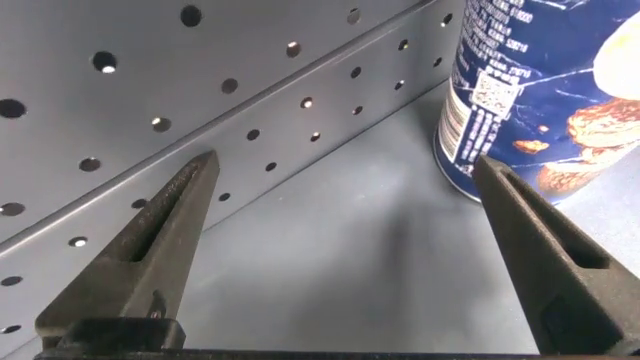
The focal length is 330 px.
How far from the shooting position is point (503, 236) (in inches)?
4.13

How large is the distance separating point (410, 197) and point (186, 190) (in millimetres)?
95

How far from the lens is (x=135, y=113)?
94 millimetres

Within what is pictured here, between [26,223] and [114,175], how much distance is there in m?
0.03

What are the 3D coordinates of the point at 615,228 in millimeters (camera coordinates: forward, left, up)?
(135, -123, -19)

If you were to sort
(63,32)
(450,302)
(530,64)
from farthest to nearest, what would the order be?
(450,302) → (530,64) → (63,32)

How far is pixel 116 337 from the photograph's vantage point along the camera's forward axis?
6.2 cm

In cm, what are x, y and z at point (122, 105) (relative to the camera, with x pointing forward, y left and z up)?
(9.1, 5.5, 2.2)

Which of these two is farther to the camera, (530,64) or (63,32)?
(530,64)

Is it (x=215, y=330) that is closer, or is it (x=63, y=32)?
(x=63, y=32)

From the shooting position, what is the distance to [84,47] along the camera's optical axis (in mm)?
76

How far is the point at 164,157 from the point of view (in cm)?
11.1

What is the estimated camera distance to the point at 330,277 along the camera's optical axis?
0.443ft

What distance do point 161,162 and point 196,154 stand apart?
1.2cm

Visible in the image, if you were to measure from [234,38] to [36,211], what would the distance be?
80 millimetres

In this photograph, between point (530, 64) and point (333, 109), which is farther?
point (333, 109)

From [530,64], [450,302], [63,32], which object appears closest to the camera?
[63,32]

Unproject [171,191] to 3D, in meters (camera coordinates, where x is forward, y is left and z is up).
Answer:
(0.099, 0.045, -0.002)

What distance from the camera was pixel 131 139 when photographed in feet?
0.33

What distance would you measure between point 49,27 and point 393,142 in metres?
0.13

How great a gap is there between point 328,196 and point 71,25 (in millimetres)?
108

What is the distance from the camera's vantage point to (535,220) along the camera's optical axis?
91 mm

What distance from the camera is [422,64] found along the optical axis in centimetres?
15.6
